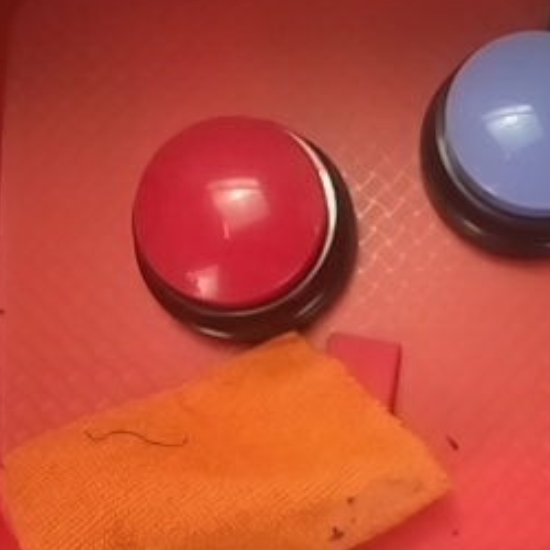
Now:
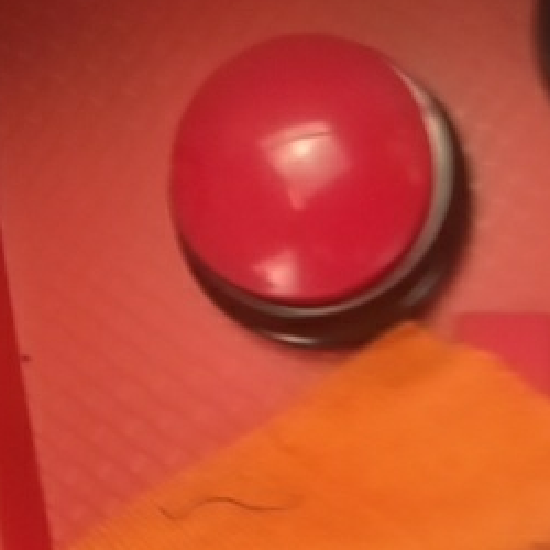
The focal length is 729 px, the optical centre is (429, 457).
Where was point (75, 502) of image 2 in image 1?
[19, 426]
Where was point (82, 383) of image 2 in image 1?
[41, 337]
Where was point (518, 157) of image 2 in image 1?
[394, 227]
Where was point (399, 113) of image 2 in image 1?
[310, 183]
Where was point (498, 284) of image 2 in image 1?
[364, 316]
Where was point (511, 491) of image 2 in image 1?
[341, 461]
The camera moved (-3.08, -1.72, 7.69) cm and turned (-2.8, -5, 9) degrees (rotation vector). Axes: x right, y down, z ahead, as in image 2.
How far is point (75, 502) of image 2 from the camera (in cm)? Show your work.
Match in image 1: (19, 426)
Lens distortion: too large to triangulate
Estimated depth ≈ 22.5 cm
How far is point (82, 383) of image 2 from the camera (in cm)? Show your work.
Match in image 1: (41, 337)
Lens distortion: too large to triangulate
Estimated depth ≈ 22.6 cm
